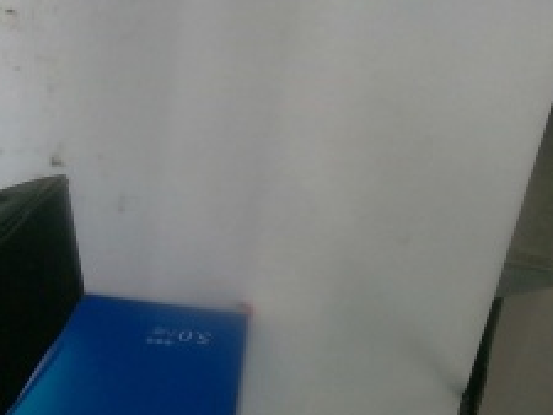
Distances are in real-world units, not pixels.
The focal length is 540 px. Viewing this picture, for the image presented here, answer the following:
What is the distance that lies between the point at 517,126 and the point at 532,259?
7.32 inches

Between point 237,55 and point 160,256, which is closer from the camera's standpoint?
point 237,55

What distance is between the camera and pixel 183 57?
0.872 feet

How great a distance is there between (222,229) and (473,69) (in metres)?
0.158

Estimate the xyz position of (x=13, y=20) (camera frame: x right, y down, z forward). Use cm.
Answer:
(-13.0, -9.3, 26.1)

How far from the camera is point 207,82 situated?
270mm

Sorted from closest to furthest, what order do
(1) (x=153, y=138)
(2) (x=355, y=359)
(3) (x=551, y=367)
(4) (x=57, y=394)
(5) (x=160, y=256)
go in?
(4) (x=57, y=394), (1) (x=153, y=138), (5) (x=160, y=256), (2) (x=355, y=359), (3) (x=551, y=367)

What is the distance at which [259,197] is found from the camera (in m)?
0.294

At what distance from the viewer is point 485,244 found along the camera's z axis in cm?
30.1

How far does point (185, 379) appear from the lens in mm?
268

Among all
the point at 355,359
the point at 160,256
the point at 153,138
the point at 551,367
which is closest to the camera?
the point at 153,138

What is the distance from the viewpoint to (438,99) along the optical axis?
0.888ft

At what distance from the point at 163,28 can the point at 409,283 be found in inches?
7.68

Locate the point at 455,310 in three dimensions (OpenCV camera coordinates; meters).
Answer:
(0.107, 0.061, 0.318)

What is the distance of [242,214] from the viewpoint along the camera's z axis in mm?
298

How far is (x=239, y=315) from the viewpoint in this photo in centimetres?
32.0

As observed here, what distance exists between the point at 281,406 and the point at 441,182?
17.5 cm

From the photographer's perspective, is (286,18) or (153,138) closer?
(286,18)

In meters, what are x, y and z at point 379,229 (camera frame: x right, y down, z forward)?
(0.058, 0.012, 0.299)

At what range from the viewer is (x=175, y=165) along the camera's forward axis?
28.8cm

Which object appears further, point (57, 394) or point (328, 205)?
point (328, 205)

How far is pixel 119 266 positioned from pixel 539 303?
0.928m

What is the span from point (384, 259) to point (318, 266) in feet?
0.125
